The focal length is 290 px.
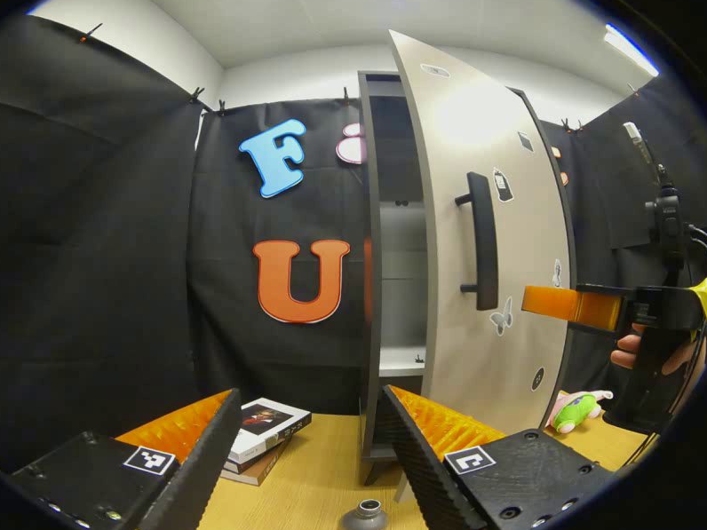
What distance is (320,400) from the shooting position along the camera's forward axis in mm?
798

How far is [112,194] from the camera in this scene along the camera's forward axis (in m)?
0.57

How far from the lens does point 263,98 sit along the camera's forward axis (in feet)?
4.20

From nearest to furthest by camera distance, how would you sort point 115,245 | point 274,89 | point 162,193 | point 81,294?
point 81,294, point 115,245, point 162,193, point 274,89

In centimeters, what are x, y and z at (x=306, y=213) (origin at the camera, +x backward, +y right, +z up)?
(-89.3, -14.8, 18.9)

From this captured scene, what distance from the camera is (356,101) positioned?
1012 mm

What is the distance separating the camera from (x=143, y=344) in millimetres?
632

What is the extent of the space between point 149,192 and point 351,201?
2.155 ft

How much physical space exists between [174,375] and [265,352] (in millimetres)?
320

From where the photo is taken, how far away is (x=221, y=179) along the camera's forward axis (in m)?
0.89

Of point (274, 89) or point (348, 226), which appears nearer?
point (348, 226)

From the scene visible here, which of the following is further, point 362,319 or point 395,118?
point 362,319

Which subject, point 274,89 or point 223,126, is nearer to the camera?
point 223,126

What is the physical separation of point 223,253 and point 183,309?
25.0 cm

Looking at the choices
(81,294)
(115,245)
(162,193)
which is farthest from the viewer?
(162,193)

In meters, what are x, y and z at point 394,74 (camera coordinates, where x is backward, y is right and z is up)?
(-0.459, 0.101, 0.444)

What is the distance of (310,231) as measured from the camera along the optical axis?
2.874 ft

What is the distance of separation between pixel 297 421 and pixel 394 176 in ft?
2.34

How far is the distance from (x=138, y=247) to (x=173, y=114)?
1.962 feet

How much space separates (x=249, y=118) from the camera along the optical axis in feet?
3.18

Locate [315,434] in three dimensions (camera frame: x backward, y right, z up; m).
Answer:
(-0.658, -0.089, -0.537)

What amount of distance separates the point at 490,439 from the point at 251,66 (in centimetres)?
211.8

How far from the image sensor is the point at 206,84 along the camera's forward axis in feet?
4.02
